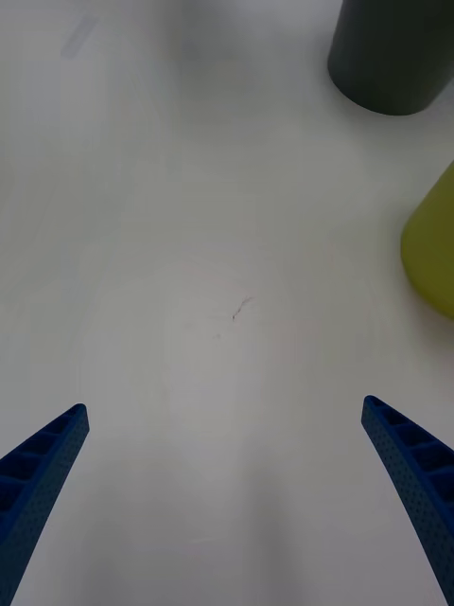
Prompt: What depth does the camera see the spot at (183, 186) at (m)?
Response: ~0.398 m

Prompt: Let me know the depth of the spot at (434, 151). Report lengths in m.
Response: ~0.468 m

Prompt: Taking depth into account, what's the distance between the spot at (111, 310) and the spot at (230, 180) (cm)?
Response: ~19.4 cm

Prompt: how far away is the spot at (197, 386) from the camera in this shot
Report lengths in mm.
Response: ~320 mm

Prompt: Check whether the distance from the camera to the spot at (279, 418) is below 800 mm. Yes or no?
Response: yes

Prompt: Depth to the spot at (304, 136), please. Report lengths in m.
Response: ~0.451 m

